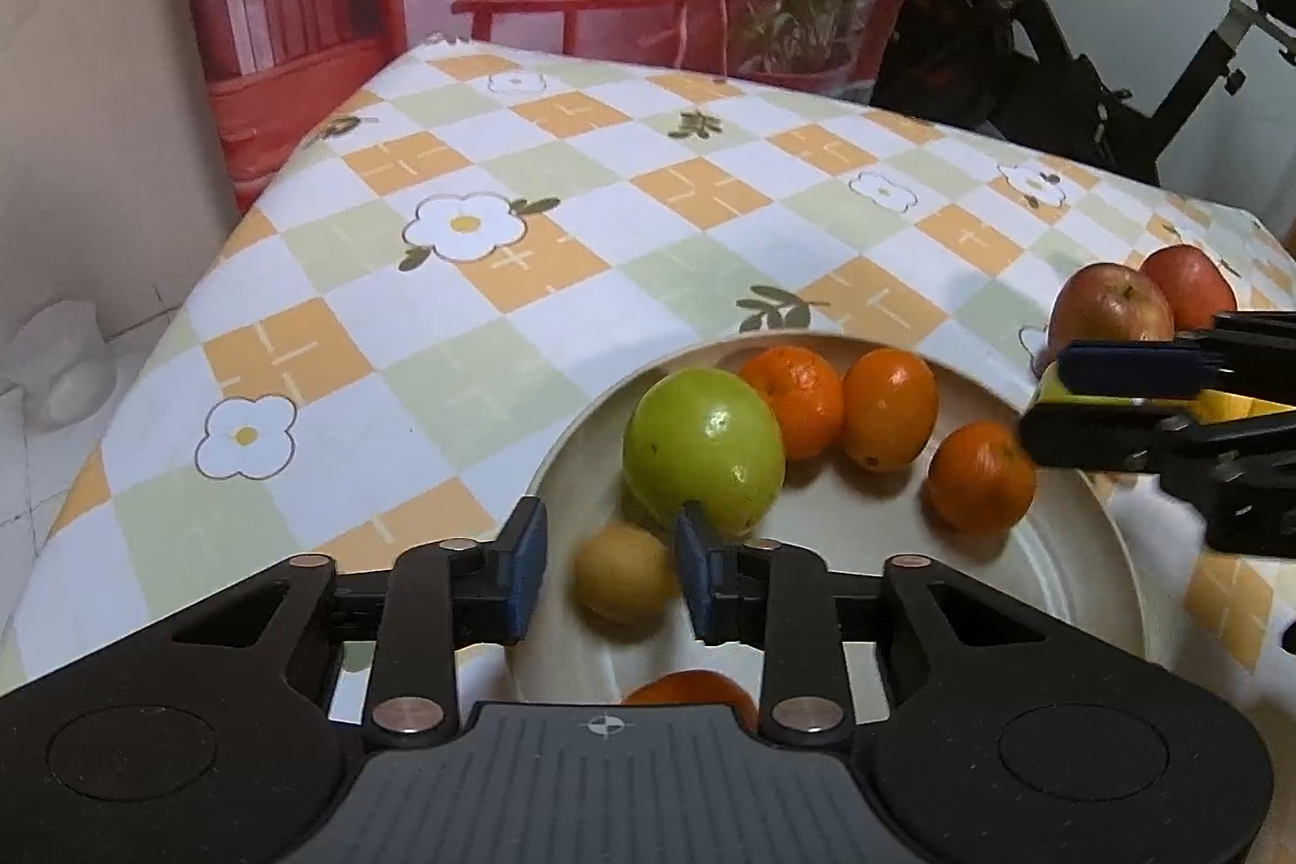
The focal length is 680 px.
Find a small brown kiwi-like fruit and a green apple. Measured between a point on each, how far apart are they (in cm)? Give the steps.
Small brown kiwi-like fruit: pixel (623, 579), depth: about 15.9 cm
Green apple: pixel (703, 439), depth: about 17.1 cm
Difference across the image: about 3.9 cm
Depth difference = 17.1 - 15.9 = 1.2 cm
Total distance = sqrt(difference across the image^2 + depth difference^2) = sqrt(3.9^2 + 1.2^2) = 4.1 cm
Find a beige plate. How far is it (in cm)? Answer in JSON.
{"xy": [1066, 563], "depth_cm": 18.6}
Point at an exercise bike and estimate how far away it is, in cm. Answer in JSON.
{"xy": [956, 66], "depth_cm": 120.7}
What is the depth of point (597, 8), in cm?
79.4
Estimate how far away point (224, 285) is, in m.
0.267
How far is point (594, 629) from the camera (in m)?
0.172
